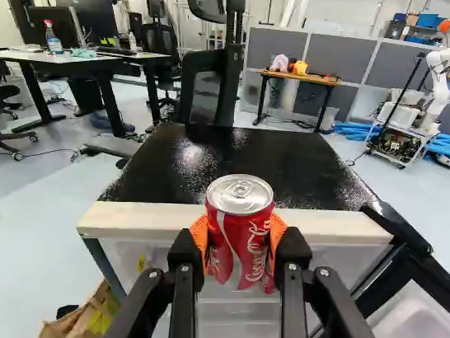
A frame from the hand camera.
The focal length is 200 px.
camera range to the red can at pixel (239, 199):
15 cm
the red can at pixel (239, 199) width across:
5 cm
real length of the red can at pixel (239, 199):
11 cm
